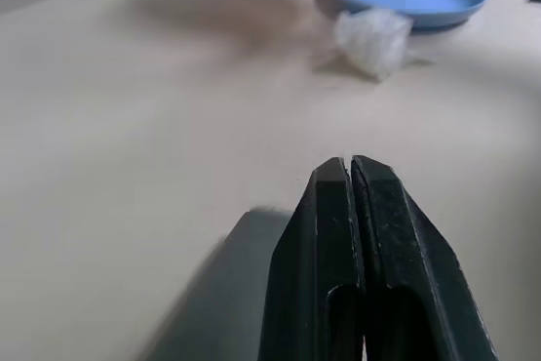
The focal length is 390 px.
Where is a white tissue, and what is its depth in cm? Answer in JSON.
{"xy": [371, 36], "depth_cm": 31.1}
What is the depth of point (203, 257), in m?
0.188
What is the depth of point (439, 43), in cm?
39.1
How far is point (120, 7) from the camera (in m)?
0.428
